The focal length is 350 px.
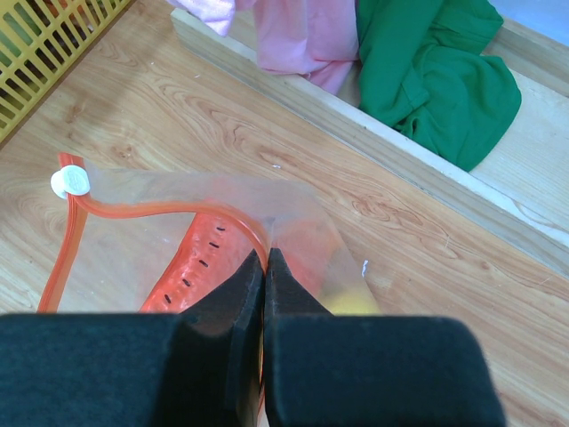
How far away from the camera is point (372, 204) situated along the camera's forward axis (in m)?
0.40

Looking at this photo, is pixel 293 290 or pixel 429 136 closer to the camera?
pixel 293 290

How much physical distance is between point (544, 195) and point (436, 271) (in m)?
0.17

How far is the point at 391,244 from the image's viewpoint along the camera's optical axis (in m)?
0.39

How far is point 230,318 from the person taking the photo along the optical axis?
0.243ft

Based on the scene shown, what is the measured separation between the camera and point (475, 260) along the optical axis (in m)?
0.38

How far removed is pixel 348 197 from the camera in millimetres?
402

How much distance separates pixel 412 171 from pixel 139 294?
327mm

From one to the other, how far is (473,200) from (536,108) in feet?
0.62

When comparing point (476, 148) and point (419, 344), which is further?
point (476, 148)

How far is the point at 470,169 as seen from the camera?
401mm

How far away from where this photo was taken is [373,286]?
37.2 cm

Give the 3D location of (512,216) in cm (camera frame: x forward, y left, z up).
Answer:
(34.7, -23.3, -0.6)

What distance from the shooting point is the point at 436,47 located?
43.0 cm

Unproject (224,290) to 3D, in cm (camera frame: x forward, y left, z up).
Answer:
(9.5, 1.6, -2.2)

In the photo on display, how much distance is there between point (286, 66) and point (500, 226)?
11.24 inches

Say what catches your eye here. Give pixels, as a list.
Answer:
- zipper (133, 211)

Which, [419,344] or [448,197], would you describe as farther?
[448,197]
